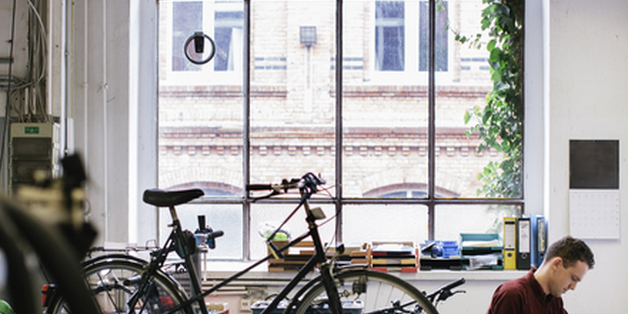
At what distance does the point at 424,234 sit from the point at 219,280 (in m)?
1.53

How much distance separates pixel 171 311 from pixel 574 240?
211 cm

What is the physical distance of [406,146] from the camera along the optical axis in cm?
493

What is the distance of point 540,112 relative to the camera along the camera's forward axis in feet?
15.8

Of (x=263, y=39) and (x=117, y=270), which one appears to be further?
(x=263, y=39)

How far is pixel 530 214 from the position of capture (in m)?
4.77

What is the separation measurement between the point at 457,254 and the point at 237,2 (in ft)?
8.02

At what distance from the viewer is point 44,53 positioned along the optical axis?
4.28 meters

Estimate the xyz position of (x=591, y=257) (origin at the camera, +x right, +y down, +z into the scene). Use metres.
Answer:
(1.25, 0.45, 3.01)

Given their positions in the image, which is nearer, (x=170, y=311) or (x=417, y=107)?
(x=170, y=311)

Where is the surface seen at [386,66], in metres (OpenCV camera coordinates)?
(0.54, -0.67, 4.93)

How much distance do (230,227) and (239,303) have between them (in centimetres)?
58

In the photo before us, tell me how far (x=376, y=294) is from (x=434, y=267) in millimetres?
469

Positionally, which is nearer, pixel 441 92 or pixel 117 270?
pixel 117 270

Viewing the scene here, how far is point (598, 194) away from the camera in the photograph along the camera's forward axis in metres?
4.48

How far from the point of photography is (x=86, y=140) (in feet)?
15.3

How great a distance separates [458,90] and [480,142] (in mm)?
409

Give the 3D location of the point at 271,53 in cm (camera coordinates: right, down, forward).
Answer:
(-31, -77, 494)

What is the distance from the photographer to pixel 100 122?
15.4 ft

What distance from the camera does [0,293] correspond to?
27 centimetres

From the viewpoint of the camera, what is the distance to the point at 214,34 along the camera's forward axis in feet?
16.3
